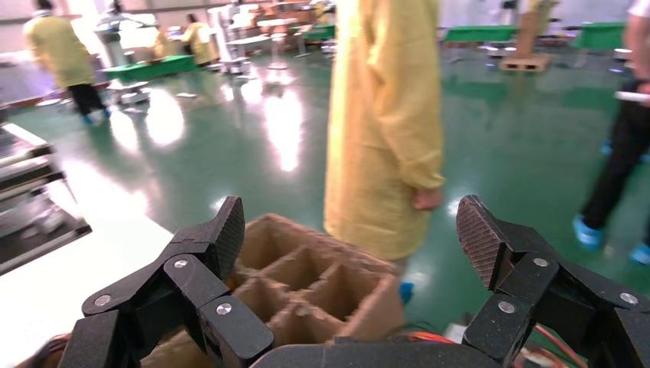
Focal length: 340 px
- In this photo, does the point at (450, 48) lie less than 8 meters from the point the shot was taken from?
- Yes.
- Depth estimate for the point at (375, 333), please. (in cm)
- Roughly 40.1 centimeters.
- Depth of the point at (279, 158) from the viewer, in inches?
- Roughly 123.5 inches.
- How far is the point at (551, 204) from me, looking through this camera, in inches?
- Roughly 88.0 inches.
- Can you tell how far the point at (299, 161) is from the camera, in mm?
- Roughly 3076 millimeters.
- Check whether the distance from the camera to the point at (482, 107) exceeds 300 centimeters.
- Yes.
